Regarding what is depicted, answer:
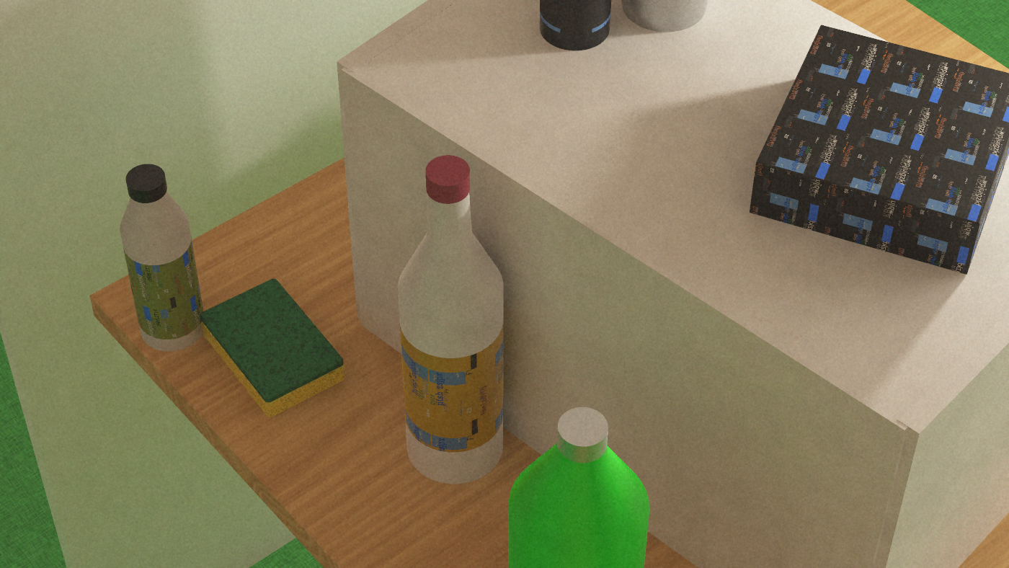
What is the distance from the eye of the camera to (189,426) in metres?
2.206

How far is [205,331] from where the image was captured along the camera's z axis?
1.621 m

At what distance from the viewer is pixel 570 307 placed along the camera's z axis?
1.398 m

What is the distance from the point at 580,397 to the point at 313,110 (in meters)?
0.677

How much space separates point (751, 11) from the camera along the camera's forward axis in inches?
58.31

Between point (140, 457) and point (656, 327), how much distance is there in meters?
0.997

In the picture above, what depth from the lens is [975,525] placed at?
57.05 inches

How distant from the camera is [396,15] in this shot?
2.026m

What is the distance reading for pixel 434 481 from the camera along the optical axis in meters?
1.531

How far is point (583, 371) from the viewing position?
1435 mm

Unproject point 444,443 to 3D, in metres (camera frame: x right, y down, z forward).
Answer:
(-0.046, 0.121, 1.494)

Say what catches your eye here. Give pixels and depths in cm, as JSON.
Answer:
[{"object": "sponge", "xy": [272, 347], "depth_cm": 159.1}]

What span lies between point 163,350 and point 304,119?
0.470m

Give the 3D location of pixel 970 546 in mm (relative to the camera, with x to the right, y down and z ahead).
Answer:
(348, 195, 1472)

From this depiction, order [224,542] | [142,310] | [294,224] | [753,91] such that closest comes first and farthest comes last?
[753,91]
[142,310]
[294,224]
[224,542]

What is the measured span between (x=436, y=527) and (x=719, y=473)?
24.1 centimetres

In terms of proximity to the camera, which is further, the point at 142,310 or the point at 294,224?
the point at 294,224

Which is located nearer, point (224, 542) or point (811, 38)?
point (811, 38)
